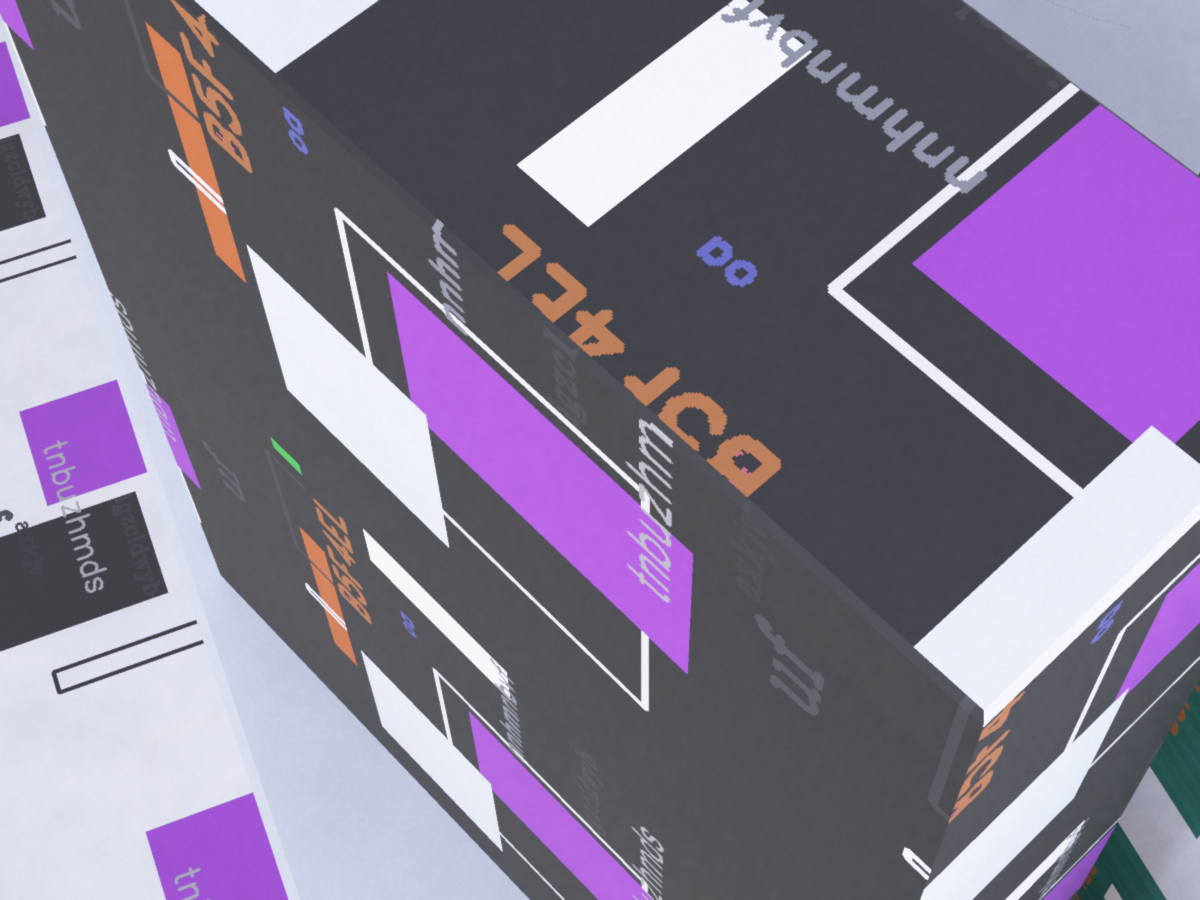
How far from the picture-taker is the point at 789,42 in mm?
212

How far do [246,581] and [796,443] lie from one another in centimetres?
22.6

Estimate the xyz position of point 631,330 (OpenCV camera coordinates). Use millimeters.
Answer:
(3, -11, 196)

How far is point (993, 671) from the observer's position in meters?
0.179

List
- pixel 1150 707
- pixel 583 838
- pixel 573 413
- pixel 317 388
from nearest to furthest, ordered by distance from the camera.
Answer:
pixel 573 413 < pixel 1150 707 < pixel 317 388 < pixel 583 838

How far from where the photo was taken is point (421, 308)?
0.220m

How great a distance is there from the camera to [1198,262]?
198 millimetres

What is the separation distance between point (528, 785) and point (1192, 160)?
22.4cm

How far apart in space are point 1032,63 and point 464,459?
3.00 inches

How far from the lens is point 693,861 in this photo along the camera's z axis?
0.278 meters

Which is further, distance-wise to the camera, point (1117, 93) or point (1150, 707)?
point (1117, 93)

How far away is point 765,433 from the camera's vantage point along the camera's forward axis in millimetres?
190

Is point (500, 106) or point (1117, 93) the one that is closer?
point (500, 106)

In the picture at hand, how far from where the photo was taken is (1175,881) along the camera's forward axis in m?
0.308

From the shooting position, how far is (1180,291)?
0.645 ft

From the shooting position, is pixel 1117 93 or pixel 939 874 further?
pixel 1117 93

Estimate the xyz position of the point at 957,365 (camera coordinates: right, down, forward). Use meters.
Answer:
(0.032, -0.008, 0.193)

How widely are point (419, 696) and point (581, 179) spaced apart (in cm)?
15.7

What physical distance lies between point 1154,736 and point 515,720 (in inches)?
3.45

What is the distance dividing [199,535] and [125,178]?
15.3cm

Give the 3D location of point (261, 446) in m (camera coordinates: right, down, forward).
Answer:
(-0.050, -0.001, 0.317)

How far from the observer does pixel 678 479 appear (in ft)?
0.639

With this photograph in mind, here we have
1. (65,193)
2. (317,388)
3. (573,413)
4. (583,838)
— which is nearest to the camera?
(573,413)
